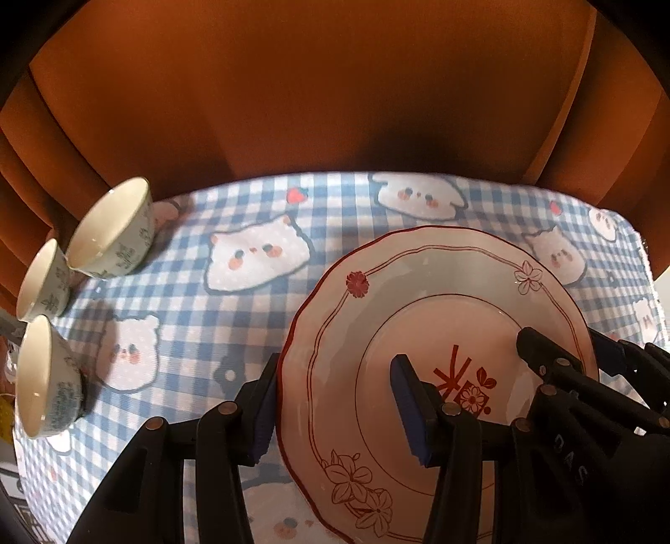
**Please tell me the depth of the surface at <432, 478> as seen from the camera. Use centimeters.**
About 9.2 cm from the camera.

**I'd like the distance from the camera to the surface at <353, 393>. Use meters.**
Roughly 0.114 m from the viewpoint.

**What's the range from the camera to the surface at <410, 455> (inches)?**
It's 4.0 in away.

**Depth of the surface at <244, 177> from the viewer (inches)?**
10.6 in, roughly.

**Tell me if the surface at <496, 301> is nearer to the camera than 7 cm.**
No.

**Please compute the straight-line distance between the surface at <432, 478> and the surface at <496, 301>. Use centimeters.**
Roughly 10.5 cm.

